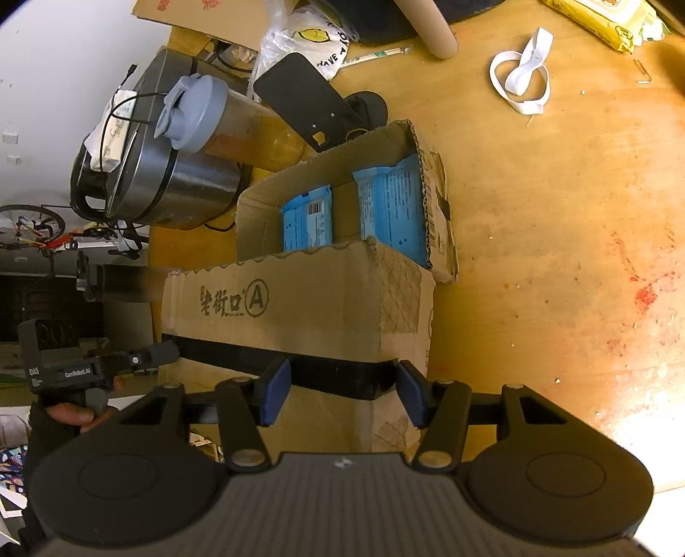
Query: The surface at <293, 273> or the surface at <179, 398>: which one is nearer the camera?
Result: surface at <179, 398>
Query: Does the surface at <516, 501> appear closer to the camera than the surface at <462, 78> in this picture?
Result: Yep
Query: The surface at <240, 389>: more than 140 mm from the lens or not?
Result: Nope
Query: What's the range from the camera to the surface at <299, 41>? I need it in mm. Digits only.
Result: 292
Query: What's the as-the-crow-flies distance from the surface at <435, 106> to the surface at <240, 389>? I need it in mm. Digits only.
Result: 322
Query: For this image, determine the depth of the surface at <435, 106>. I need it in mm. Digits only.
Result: 282
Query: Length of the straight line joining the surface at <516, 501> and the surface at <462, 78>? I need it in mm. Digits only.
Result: 354
